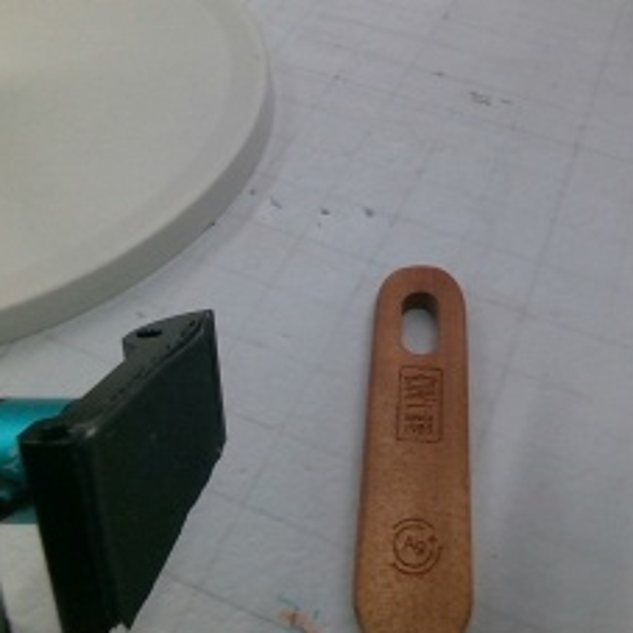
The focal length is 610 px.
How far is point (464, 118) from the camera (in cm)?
22.4
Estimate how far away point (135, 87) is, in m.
0.207
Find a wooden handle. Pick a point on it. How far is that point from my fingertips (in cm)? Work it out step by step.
Where the fingertips would meet: at (456, 355), depth ~ 11.4 cm
Wooden handle: at (414, 570), depth ~ 12.6 cm
Forward = object depth - fingertip depth = 12.6 - 11.4 = 1.2 cm
Right of the fingertips ~ -0.8 cm
Down from the fingertips ~ 4.6 cm
Distance = sqrt(forward**2 + right**2 + down**2) = sqrt(1.2**2 + (-0.8)**2 + 4.6**2) = 4.8 cm
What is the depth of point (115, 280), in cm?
16.8
